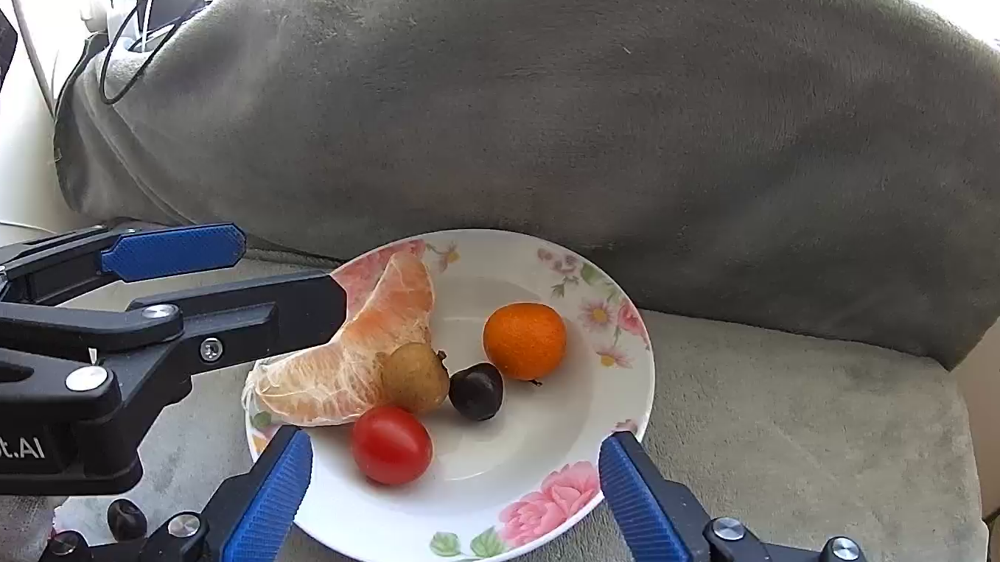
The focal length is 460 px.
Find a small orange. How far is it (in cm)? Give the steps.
Location: (525, 341)
Edge pixels: (483, 343), (567, 343)
Size in pixels = 567 - 483 = 84 px
True size ~ 3.7 cm
Distance from the camera = focal length * true size / size in pixels = 460 * 3.7 / 84 = 20.3 cm
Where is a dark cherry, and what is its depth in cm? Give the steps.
Location: (477, 392)
Edge pixels: (451, 404), (503, 383)
Size in pixels = sqrt((503 - 451)**2 + (404 - 383)**2) = 56 px
True size ~ 2.3 cm
Distance from the camera = focal length * true size / size in pixels = 460 * 2.3 / 56 = 18.9 cm
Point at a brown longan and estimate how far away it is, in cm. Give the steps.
Location: (414, 378)
Edge pixels: (411, 343), (419, 415)
Size in pixels = sqrt((419 - 411)**2 + (415 - 343)**2) = 72 px
True size ~ 2.9 cm
Distance from the camera = focal length * true size / size in pixels = 460 * 2.9 / 72 = 18.5 cm
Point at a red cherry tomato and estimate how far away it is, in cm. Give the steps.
Location: (392, 445)
Edge pixels: (372, 409), (409, 483)
Size in pixels = sqrt((409 - 372)**2 + (483 - 409)**2) = 83 px
True size ~ 3.2 cm
Distance from the camera = focal length * true size / size in pixels = 460 * 3.2 / 83 = 17.7 cm
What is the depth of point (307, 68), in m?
0.18
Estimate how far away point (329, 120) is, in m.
0.20
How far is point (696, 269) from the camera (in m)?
0.20
